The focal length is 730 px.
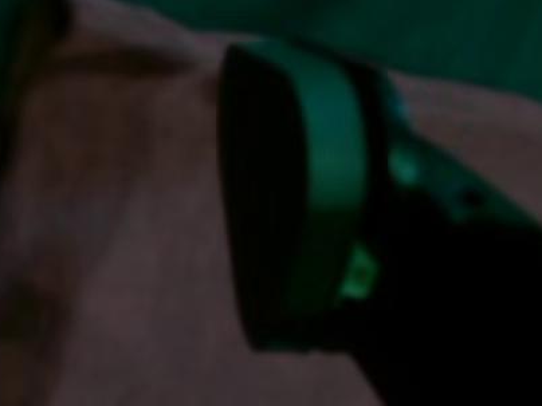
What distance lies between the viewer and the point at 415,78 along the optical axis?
0.188 meters

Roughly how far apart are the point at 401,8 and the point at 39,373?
0.114 m

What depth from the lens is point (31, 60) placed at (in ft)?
0.378

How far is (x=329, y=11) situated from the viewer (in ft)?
0.523

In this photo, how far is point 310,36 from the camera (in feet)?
0.515

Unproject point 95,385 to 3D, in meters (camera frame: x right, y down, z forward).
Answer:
(-0.030, 0.031, 0.125)

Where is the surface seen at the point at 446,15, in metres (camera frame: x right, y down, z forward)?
(0.039, -0.045, 0.186)

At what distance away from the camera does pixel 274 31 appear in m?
0.149

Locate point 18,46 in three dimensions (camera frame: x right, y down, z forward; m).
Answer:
(-0.041, -0.026, 0.114)

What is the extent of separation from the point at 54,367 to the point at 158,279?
23mm

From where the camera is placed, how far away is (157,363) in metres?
0.133

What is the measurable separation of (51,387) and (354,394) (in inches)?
2.97

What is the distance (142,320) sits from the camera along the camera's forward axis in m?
0.128

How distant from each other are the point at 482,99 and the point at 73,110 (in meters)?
0.121

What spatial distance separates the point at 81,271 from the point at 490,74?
12.8 centimetres

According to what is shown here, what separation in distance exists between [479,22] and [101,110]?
0.113m

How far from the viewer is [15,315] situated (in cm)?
11.2

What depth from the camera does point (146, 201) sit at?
0.403ft
